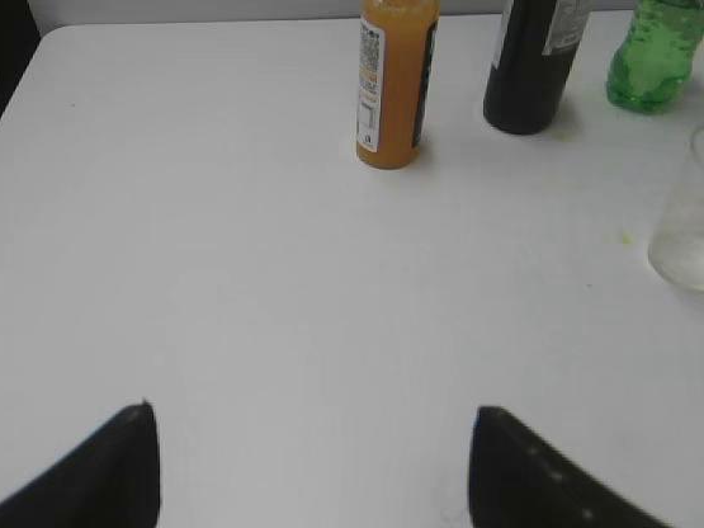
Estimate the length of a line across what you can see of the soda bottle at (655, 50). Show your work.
Real size ≈ 5.3 cm
Opposite edges: (624, 40), (690, 63)
Apparent size = √((690 - 624)² + (63 - 40)²) = 70 px
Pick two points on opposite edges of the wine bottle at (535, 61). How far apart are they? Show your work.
Real size ≈ 5.9 cm
Opposite edges: (496, 48), (568, 72)
Apparent size = √((568 - 496)² + (72 - 48)²) = 76 px
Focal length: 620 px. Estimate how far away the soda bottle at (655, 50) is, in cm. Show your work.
Depth = focal length × real size / apparent size = 620 × 5.3 / 70 = 46.9 cm
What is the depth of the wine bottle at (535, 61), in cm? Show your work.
Depth = focal length × real size / apparent size = 620 × 5.9 / 76 = 48.1 cm
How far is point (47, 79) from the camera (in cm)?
59.5
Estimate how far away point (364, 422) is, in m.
0.359
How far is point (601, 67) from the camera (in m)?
0.580
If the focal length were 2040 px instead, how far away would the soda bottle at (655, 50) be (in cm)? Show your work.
Depth = focal length × real size / apparent size = 2040 × 5.3 / 70 = 154.5 cm
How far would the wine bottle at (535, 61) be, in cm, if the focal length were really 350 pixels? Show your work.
Depth = focal length × real size / apparent size = 350 × 5.9 / 76 = 27.2 cm
